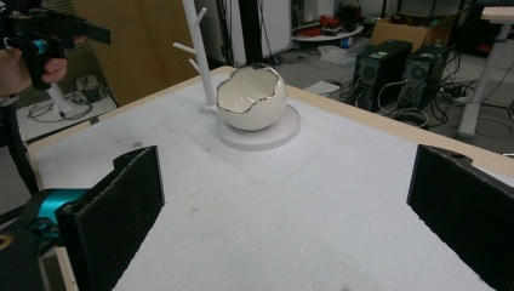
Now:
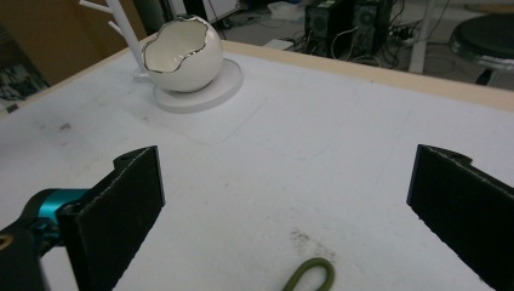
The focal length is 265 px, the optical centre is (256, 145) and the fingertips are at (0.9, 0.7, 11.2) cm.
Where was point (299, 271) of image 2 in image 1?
out of view
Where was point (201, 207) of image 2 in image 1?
[256, 246]
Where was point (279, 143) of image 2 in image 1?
[332, 196]
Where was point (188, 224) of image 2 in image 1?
[242, 260]
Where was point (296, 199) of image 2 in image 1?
[347, 255]
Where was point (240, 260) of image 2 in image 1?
out of view
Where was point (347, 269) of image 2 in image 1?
out of view
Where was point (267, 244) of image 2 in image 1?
out of view
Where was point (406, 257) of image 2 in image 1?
out of view
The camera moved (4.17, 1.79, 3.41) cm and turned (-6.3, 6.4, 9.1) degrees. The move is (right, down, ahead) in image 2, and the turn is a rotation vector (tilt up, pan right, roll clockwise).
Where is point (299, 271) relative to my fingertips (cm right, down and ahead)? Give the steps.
Same point in image 1: out of view, so can't triangulate
Depth: about 22.9 cm
Right of the camera = (x - centre x) * depth / focal length = (299 - 256) * 22.9 / 265 = 3.7 cm
Down from the camera = (y - centre y) * depth / focal length = (271 - 145) * 22.9 / 265 = 10.9 cm
Offset = (right, down, depth) - fingertips = (3.7, 10.9, 22.9) - (0.9, 0.7, 11.2) = (2.8, 10.2, 11.7) cm
Would the fingertips close on that exact spot? no
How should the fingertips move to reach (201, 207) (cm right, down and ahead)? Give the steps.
Same point in image 1: (256, 246)
Lens distortion: small
With the camera's turn undone = (256, 246) rotated by (6.3, -6.4, -9.1) degrees = (240, 215)
Disparity in x = 240 - 201 = 39 px
Pixels from centre = 240 - 256 = -16 px
Depth = (focal length * move right - pixels from centre * move ahead) / disparity = (265 * 4.17 - (-16) * 3.41) / 39 = (1105.05 - (-54.56)) / 39 = 1159.61 / 39 = 29.7 cm
Right of the camera: about -6.2 cm
Down from the camera: about 7.1 cm
Offset = (right, down, depth) - fingertips = (-6.2, 7.1, 29.7) - (0.9, 0.7, 11.2) = (-7.1, 6.4, 18.5) cm
Would the fingertips close on that exact spot? no
